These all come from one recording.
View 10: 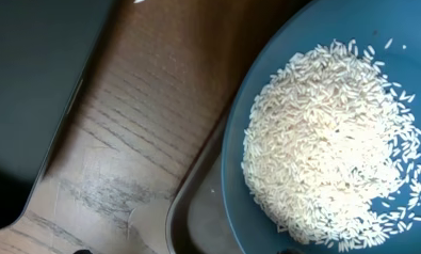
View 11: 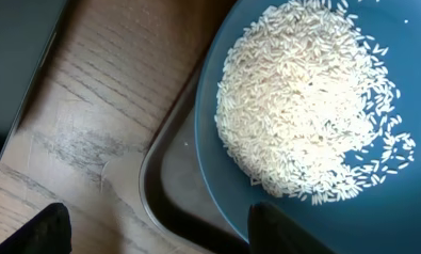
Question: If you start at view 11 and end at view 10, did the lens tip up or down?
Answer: up

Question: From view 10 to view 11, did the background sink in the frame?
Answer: no

